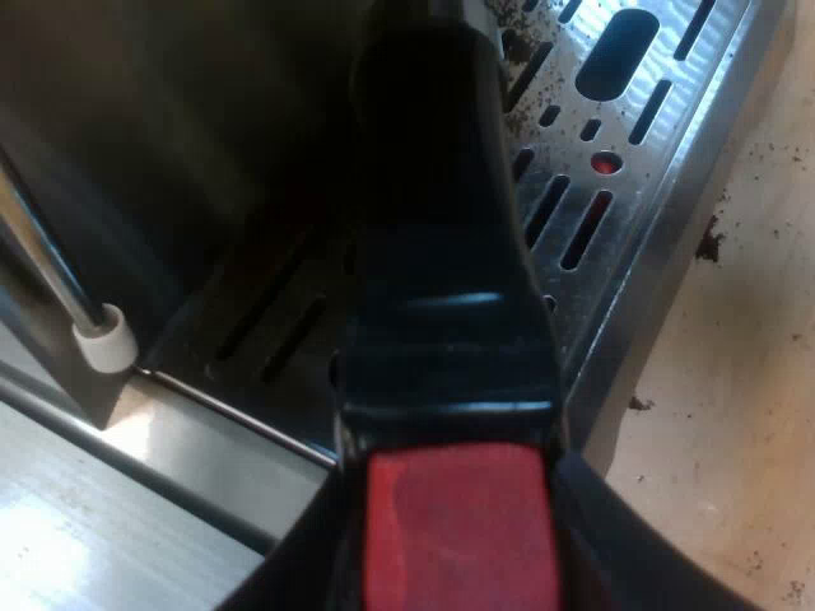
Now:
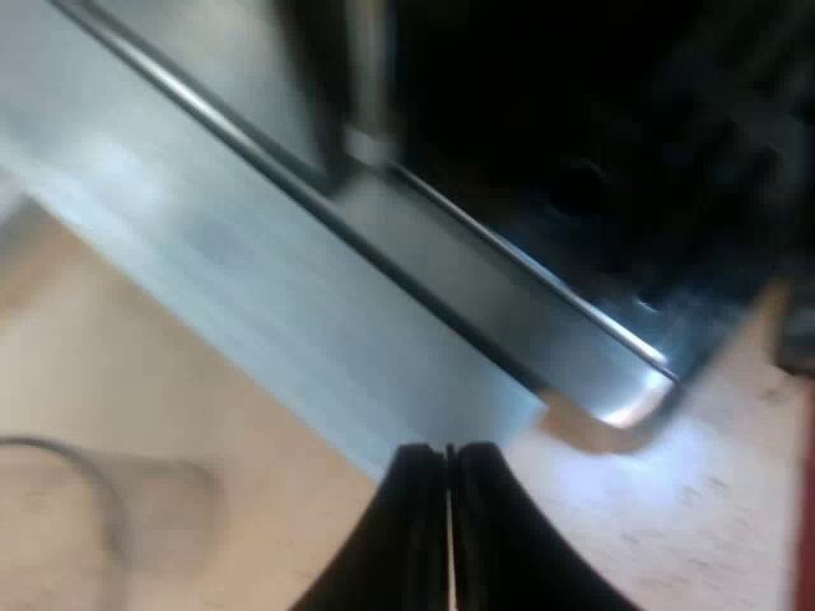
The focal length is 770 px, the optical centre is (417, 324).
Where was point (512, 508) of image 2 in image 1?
on the gripper
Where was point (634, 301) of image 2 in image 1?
hidden
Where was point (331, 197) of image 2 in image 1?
[100, 425]
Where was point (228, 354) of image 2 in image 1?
out of view
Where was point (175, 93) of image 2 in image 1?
out of view
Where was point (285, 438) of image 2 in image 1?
out of view
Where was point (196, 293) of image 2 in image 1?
out of view
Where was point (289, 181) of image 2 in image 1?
[59, 418]
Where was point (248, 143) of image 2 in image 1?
[18, 388]
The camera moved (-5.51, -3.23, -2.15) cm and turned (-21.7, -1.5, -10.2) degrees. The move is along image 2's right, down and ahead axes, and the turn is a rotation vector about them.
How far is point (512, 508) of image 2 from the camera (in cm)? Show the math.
Match in image 1: it moves with the camera, so can't triangulate
Depth ≈ 9.3 cm
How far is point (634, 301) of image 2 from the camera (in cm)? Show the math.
Match in image 1: hidden, so can't triangulate
Depth ≈ 23.2 cm
